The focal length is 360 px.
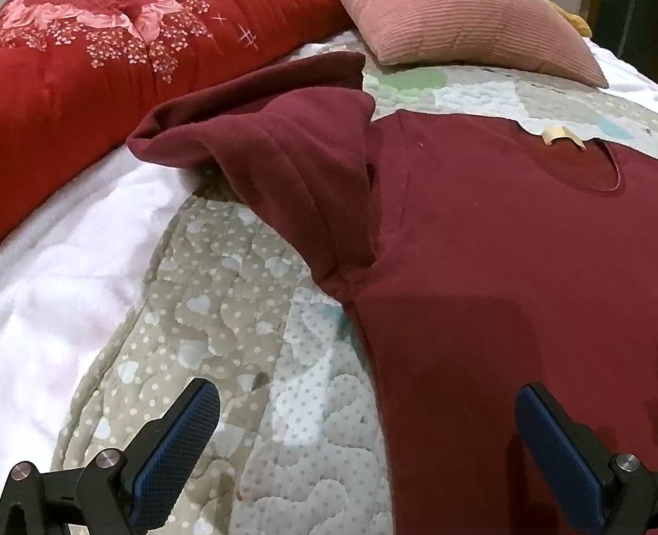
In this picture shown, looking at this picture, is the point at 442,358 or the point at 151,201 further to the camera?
the point at 151,201

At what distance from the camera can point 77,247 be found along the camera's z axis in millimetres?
227

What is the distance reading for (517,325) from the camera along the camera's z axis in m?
0.148

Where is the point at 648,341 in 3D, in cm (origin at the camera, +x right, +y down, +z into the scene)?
(16.7, 3.7, 13.1)

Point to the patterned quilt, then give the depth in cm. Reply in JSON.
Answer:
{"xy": [255, 344], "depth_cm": 16.3}

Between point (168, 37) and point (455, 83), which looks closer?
point (168, 37)

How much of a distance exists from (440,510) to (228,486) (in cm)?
8.1

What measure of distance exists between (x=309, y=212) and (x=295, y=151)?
26mm

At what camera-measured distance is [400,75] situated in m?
0.354

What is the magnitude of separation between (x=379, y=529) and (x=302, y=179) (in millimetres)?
139

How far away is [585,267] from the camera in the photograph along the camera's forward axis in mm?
168

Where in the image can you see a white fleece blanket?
(33, 285)

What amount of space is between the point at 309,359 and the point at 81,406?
11.7cm

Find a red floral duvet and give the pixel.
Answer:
(80, 81)

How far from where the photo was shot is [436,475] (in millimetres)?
110

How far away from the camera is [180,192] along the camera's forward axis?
242mm

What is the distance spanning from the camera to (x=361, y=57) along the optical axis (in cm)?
23.7

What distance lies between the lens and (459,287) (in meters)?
0.165

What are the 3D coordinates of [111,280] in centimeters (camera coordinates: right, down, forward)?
(-13.2, 0.6, 19.0)

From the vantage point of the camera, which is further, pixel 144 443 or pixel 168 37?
pixel 168 37
